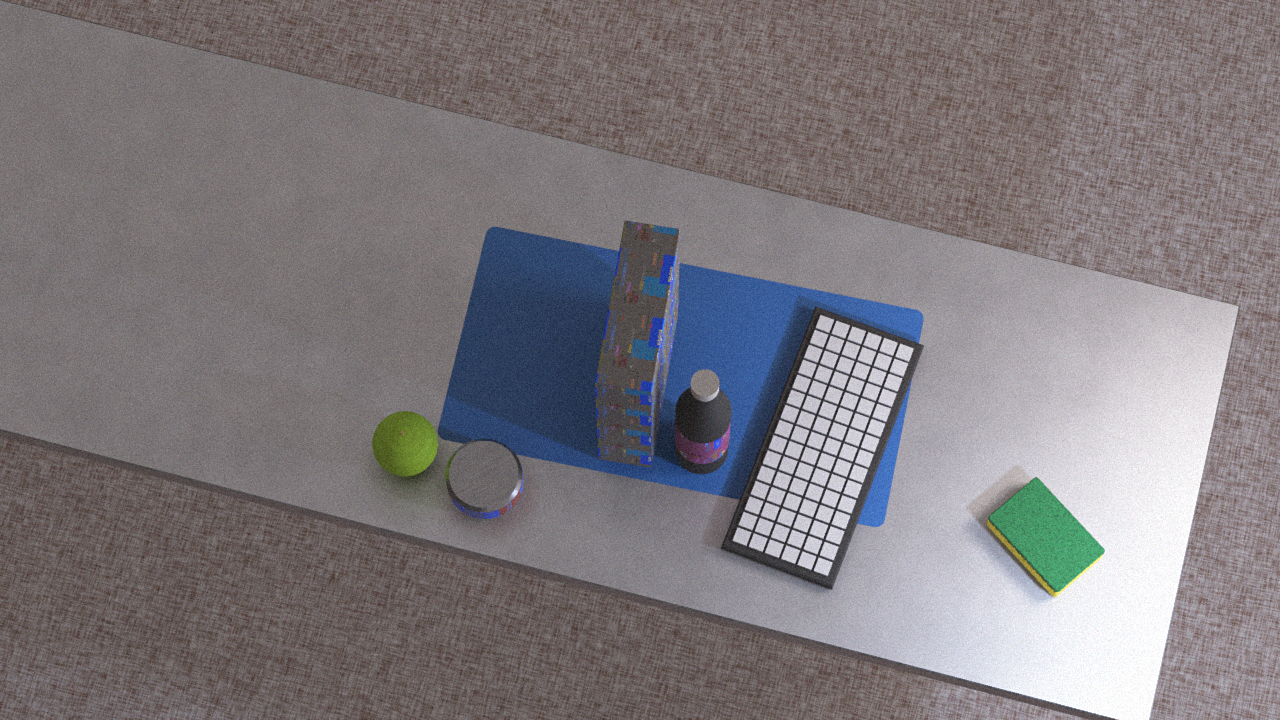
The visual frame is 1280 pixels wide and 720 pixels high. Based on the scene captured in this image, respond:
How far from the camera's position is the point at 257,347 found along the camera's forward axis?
349.5cm

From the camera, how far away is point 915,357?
11.397ft

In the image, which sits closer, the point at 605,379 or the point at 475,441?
the point at 605,379

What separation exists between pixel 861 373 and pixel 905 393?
5.4 cm

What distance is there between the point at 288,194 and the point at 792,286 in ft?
1.928

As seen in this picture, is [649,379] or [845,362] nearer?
[649,379]

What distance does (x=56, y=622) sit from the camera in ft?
14.122

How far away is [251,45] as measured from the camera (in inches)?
180.67

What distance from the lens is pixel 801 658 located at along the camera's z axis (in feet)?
14.059

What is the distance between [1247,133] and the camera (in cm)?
453.9

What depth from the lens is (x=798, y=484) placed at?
3.423m

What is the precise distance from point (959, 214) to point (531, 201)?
1.115 m

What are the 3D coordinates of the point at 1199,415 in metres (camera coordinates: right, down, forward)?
(0.626, 0.062, 3.466)

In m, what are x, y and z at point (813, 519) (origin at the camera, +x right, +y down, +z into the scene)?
(0.191, 0.176, 3.413)

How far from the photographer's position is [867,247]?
3.533 meters

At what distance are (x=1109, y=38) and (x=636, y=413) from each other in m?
1.585

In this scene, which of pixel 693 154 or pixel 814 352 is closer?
pixel 814 352
